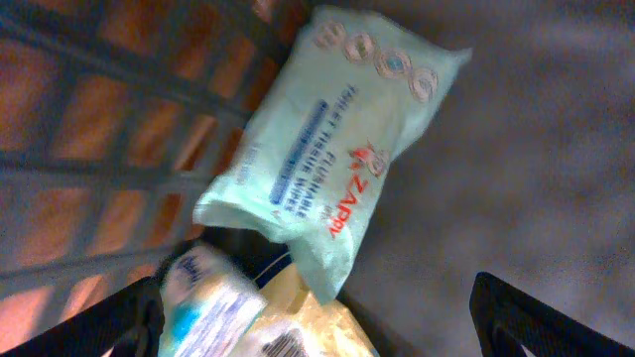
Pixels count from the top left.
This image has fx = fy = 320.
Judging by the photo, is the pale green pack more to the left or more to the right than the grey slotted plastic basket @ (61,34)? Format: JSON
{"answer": "right"}
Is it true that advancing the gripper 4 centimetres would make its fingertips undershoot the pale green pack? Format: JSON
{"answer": true}
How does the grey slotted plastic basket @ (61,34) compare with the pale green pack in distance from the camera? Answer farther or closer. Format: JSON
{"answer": "closer"}
